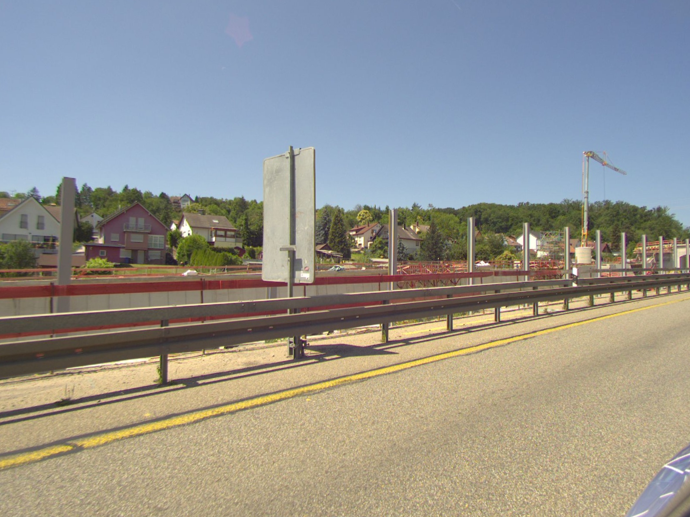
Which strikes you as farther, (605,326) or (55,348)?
(55,348)

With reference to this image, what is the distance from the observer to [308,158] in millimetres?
6601

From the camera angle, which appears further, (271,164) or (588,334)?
(588,334)

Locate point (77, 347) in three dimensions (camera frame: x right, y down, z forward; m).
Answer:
(-16.76, 5.37, 26.49)

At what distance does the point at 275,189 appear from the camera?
23.4 ft

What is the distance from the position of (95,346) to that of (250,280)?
24941 mm

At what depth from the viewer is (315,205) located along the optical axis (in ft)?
21.4

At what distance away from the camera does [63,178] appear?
8502 millimetres

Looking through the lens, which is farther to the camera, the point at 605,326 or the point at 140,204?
the point at 140,204

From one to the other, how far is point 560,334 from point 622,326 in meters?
1.98

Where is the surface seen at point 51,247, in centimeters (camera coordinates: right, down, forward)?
(-4523, -167, 6476)

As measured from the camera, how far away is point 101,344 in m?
27.4

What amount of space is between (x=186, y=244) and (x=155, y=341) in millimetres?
45639

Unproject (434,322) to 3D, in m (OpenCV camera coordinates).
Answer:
(2.09, 1.44, 10.18)

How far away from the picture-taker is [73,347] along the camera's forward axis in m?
26.4

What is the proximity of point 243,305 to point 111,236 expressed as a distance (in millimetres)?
75471

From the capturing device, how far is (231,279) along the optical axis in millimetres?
7134

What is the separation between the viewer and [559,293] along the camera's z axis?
12081 millimetres

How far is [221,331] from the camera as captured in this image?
32868 mm

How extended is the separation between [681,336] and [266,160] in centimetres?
840

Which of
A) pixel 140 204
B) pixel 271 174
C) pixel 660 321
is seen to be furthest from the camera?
pixel 140 204

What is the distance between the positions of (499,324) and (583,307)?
5057 mm

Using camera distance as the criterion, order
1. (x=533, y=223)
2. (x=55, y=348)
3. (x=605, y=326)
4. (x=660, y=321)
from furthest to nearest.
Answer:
(x=55, y=348), (x=533, y=223), (x=660, y=321), (x=605, y=326)
